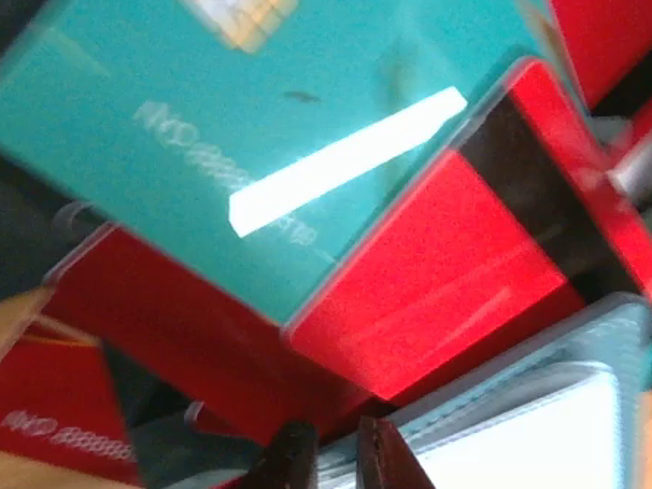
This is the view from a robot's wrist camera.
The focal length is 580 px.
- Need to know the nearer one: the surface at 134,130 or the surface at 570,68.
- the surface at 134,130
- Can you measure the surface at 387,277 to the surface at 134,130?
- about 4.3 centimeters
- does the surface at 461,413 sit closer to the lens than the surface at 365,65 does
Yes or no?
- no
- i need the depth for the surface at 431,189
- about 8.3 centimeters
